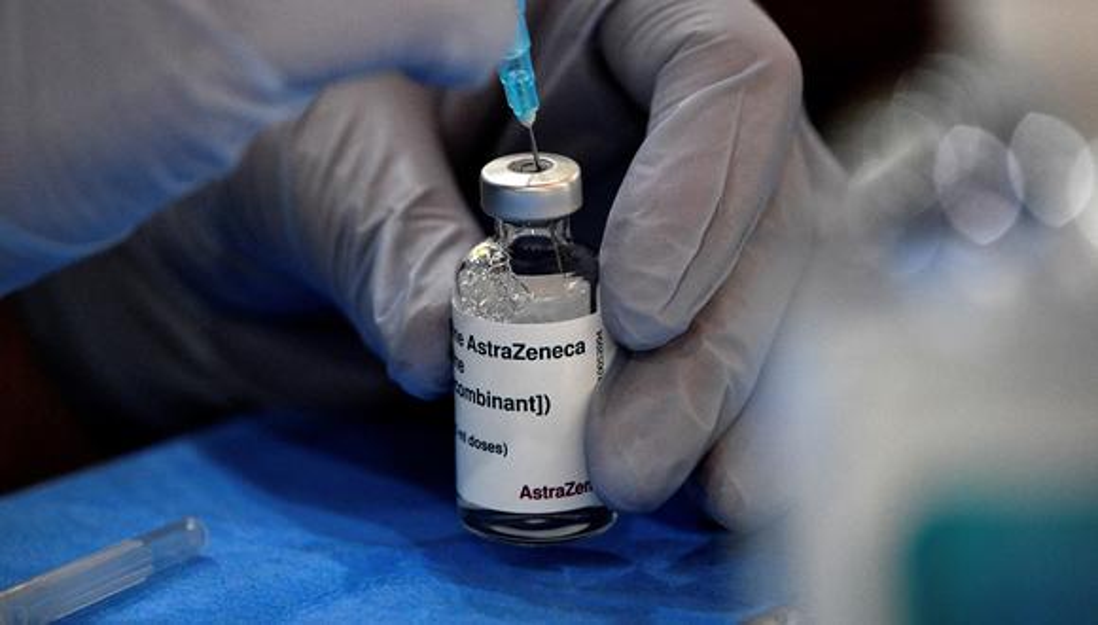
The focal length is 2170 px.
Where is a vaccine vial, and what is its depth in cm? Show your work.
Location: (529, 358)
Edge pixels: (529, 158), (529, 544)
Size in pixels = 544 - 158 = 386 px
Real size: about 5.2 cm
Distance from the camera = focal length * real size / size in pixels = 2170 * 5.2 / 386 = 29.2 cm
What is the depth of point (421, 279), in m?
0.308
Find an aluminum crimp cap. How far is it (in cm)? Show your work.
Location: (531, 188)
Edge pixels: (481, 190), (582, 186)
Size in pixels = sqrt((582 - 481)^2 + (190 - 186)^2) = 101 px
Real size: about 1.3 cm
Distance from the camera = focal length * real size / size in pixels = 2170 * 1.3 / 101 = 27.9 cm
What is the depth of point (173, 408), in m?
0.374
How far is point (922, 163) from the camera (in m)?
0.399
